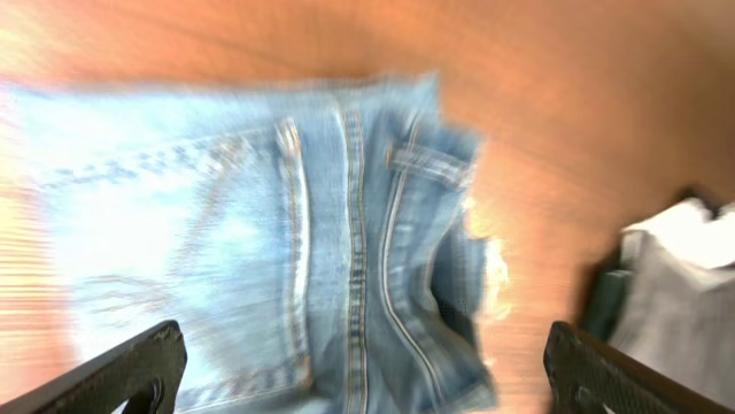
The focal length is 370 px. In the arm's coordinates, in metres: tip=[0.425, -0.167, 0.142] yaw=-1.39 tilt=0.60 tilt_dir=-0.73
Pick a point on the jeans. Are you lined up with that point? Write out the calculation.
Jeans: at (250, 208)
Spot straight below the gripper: (248, 237)
Offset right in the image ≈ 0.002 m
Offset up in the image ≈ 0.018 m
Image right, in the arm's axes = (cos(yaw), sin(yaw)) = (cos(-1.39), sin(-1.39)) = (0.180, -0.984)
Image up, in the arm's axes = (-sin(yaw), cos(yaw)) = (0.984, 0.180)
Move = offset right × image right + offset up × image up = 0.002 × (0.180, -0.984) + 0.018 × (0.984, 0.180) = (0.018, 0.001) m
Goal = tip + move = (0.425, -0.167) + (0.018, 0.001) = (0.443, -0.166) m
Distance to move = √(0.018² + 0.001²) = 0.018 m
Lined up (within 0.02 m)? 0.018 < 0.02, so yes
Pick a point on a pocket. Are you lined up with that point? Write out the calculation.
Pocket: at (177, 219)
Spot straight below the gripper: (248, 237)
Offset right in the image ≈ -0.039 m
Offset up in the image ≈ 0.014 m
Image right, in the arm's axes = (cos(yaw), sin(yaw)) = (cos(-1.39), sin(-1.39)) = (0.180, -0.984)
Image up, in the arm's axes = (-sin(yaw), cos(yaw)) = (0.984, 0.180)
Move = offset right × image right + offset up × image up = -0.039 × (0.180, -0.984) + 0.014 × (0.984, 0.180) = (0.007, 0.041) m
Goal = tip + move = (0.425, -0.167) + (0.007, 0.041) = (0.432, -0.126) m
Distance to move = √(0.007² + 0.041²) = 0.042 m
Lined up (within 0.02 m)? 0.042 ≥ 0.02, so no
